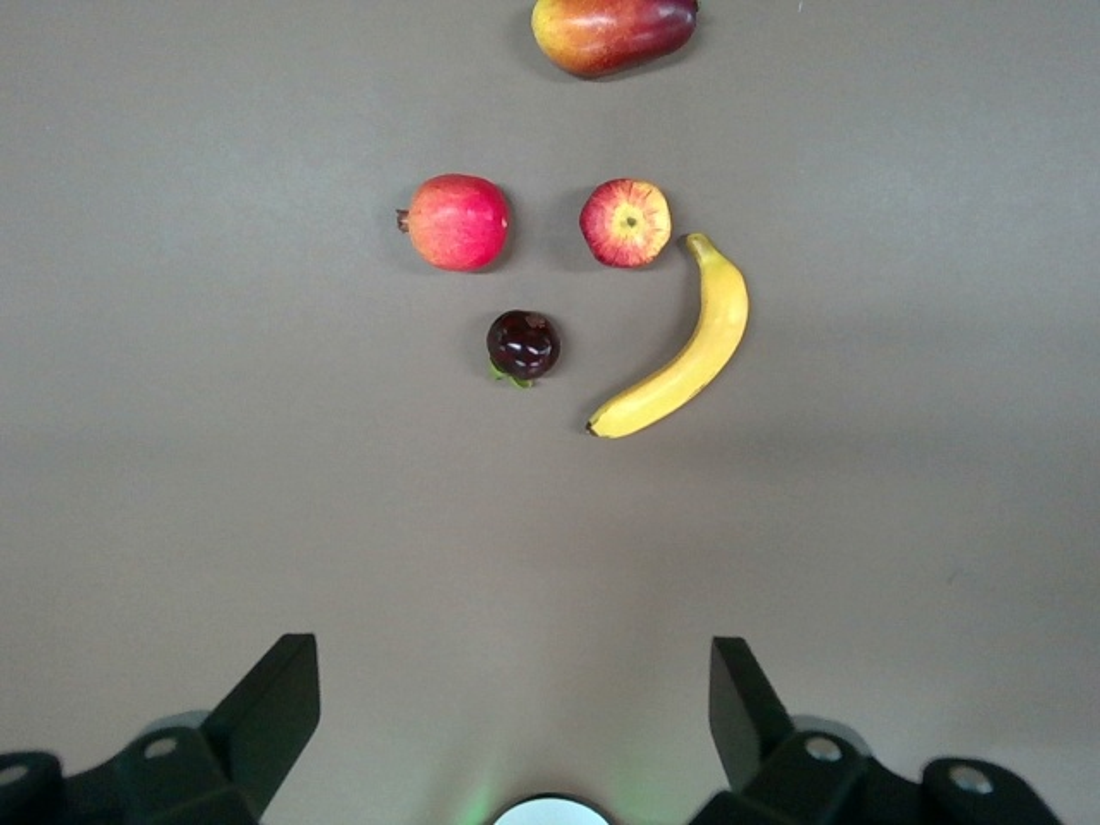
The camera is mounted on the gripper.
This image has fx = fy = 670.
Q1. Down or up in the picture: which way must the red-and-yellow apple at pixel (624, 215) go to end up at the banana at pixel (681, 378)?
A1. Down.

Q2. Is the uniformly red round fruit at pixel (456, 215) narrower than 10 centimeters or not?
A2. Yes.

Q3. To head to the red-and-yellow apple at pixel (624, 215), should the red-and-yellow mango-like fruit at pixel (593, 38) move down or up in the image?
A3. Down.

